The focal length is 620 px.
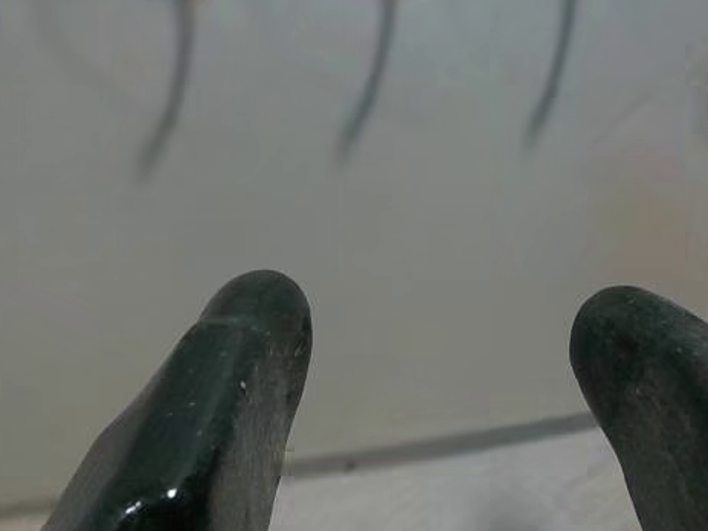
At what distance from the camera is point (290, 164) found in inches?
7.83

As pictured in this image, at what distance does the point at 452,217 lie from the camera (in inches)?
8.30

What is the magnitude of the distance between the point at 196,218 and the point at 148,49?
0.05 metres

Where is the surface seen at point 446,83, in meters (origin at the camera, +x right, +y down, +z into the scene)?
(0.030, -0.059, 0.198)

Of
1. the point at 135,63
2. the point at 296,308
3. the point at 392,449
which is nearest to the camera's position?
the point at 296,308

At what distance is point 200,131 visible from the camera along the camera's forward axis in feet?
0.63

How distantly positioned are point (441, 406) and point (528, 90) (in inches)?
4.71

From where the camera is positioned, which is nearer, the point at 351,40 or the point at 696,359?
the point at 696,359

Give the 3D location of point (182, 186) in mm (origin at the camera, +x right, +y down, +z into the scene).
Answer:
(-53, -25, 196)

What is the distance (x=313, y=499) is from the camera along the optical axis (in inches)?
9.44

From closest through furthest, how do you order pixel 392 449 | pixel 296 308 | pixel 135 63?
pixel 296 308
pixel 135 63
pixel 392 449

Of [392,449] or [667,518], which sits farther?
[392,449]

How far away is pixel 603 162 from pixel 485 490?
13.9 cm

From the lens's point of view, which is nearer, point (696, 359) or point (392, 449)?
point (696, 359)

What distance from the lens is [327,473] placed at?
23.7cm

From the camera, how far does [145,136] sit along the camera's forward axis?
191 mm

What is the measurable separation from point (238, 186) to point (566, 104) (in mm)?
113

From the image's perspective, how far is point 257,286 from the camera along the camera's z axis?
3.76 inches

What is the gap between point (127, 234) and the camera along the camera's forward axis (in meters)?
0.20

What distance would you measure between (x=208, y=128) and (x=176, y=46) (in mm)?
25

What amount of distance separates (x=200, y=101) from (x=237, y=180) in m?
0.03

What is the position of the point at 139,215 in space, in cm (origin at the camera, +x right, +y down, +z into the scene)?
(-6.7, -1.6, 19.7)

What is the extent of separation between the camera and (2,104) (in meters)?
0.18
